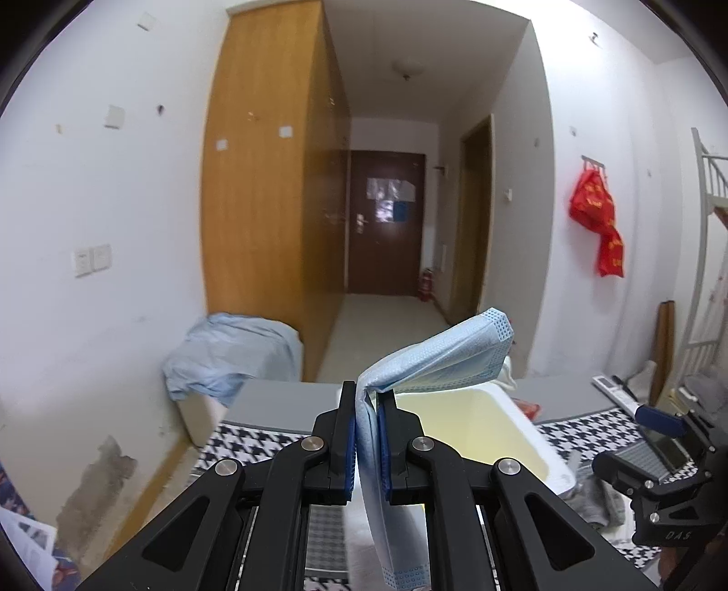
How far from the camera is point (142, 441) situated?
809 mm

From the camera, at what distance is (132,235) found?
0.777 m

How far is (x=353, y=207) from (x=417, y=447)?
3.857m

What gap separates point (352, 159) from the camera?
338.7cm

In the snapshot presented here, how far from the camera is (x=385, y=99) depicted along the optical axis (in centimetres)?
254.8

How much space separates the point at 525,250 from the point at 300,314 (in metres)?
1.359

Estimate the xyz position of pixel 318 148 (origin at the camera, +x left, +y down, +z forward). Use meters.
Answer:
(0.293, -1.021, 1.471)

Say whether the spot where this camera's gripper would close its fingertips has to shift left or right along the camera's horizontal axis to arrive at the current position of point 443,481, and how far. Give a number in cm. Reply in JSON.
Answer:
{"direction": "right", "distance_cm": 2.0}

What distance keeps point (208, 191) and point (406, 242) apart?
9.634 ft

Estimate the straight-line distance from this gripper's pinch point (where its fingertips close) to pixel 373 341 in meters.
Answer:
2.459

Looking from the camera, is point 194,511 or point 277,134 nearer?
point 194,511

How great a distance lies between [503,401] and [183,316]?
1.422 m

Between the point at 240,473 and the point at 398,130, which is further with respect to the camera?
the point at 398,130

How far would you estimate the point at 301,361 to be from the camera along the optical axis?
1.452m

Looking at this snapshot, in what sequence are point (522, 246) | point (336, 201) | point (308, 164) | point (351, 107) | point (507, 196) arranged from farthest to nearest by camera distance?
point (351, 107)
point (336, 201)
point (507, 196)
point (522, 246)
point (308, 164)

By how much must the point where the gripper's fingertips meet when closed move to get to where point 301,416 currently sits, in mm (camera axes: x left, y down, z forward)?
(115, 143, 339)

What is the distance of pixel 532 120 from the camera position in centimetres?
113.2

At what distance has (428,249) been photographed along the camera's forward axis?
3.799 meters

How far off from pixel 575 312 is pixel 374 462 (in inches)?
67.26

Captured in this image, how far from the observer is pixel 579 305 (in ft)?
4.201

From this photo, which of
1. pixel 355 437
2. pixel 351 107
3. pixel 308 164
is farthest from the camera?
pixel 351 107

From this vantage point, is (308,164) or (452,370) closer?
(452,370)

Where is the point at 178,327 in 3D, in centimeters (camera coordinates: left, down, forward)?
(92.4, 5.3, 115.6)

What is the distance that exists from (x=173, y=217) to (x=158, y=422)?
0.951 meters

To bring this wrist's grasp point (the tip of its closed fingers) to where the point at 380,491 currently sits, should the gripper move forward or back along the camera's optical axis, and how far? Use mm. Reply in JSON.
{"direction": "back", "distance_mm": 47}

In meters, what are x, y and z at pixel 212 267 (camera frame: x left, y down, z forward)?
(0.844, -0.266, 1.360)

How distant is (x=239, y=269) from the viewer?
4.479ft
